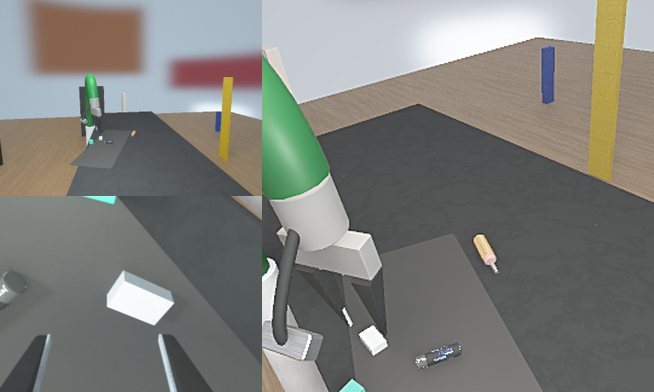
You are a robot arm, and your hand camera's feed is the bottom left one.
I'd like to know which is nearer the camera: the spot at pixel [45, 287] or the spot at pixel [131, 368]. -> spot at pixel [45, 287]
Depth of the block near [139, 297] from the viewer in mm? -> 191
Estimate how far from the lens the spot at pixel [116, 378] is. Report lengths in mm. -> 272
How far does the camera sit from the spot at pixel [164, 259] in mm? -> 189
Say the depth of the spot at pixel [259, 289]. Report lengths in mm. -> 212
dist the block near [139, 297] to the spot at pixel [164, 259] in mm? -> 32
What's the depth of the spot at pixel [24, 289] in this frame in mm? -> 184
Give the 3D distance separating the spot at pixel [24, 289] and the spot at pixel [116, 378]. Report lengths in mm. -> 139
